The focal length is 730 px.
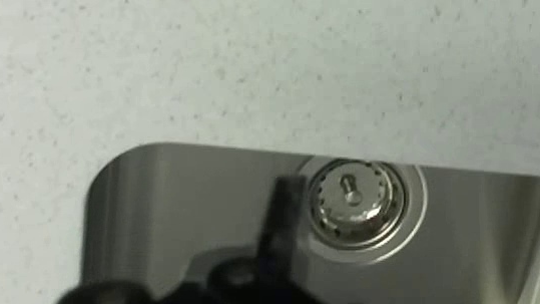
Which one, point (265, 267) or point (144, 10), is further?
point (144, 10)

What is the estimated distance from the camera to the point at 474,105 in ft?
1.308

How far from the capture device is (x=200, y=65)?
0.382 meters

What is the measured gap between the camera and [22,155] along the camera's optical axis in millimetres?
396

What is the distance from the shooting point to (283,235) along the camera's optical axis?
0.429ft

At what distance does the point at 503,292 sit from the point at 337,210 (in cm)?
12.8

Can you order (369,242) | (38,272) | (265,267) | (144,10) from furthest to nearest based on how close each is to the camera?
(369,242)
(38,272)
(144,10)
(265,267)

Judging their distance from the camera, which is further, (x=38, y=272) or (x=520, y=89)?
(x=38, y=272)

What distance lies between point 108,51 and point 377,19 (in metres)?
0.137

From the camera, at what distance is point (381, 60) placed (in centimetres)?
38.5

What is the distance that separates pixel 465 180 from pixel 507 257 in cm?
6.8

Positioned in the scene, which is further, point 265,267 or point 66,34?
point 66,34

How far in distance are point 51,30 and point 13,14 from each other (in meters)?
0.018

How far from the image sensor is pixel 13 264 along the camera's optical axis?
421 millimetres

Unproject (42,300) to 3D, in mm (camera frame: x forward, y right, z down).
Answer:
(432, -124, 81)

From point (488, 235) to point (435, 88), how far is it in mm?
112

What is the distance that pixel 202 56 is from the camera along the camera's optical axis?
1.246 ft

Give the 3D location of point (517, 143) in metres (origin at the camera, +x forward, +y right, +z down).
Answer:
(0.410, 0.142, -0.004)

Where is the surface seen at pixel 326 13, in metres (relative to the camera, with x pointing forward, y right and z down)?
(0.374, 0.029, -0.071)

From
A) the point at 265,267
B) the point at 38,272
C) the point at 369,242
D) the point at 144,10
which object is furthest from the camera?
the point at 369,242

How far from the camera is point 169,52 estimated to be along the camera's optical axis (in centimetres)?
37.8

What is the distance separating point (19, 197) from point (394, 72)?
0.681 ft

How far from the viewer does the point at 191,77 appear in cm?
38.4
